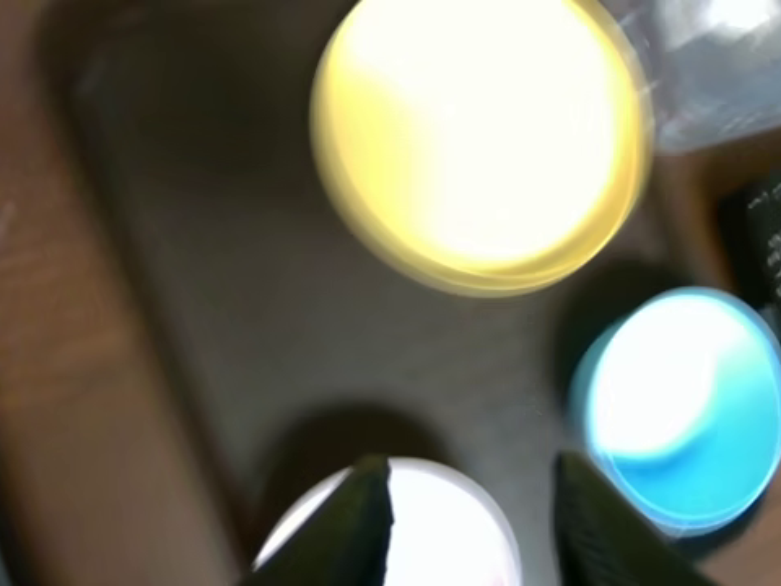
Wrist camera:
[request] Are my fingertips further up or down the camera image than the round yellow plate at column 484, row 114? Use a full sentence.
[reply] In the camera image, the fingertips appear further down.
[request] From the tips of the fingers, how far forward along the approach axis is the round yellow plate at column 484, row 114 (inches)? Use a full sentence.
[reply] Counting only the direction the gripper points, the round yellow plate is ahead of the jaw tips by 9.8 in.
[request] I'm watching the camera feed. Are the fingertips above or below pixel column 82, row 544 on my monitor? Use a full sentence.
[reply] In the image, the fingertips are above pixel column 82, row 544.
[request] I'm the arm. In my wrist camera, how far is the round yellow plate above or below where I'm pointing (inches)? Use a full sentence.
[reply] In the tool frame, the up-or-down offset from the tool line to the round yellow plate is 1.2 in up.
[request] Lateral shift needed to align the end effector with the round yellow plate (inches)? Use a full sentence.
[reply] For the fingers to line up with the round yellow plate, the hand should shift 0.5 in right.
